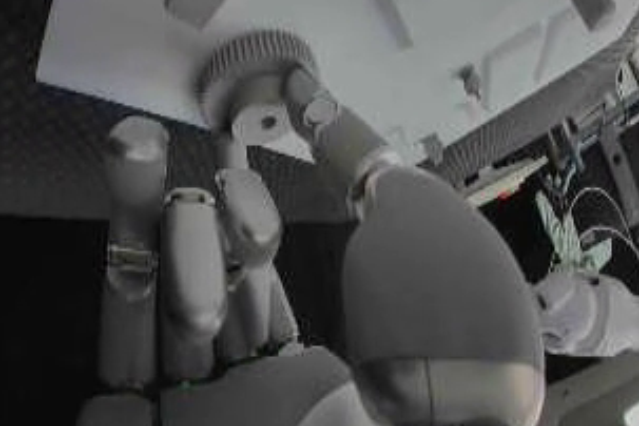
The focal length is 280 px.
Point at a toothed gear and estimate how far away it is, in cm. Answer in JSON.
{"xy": [264, 51], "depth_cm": 11.0}
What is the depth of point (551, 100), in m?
0.35
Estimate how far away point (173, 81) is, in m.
0.12
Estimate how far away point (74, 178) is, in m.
0.15
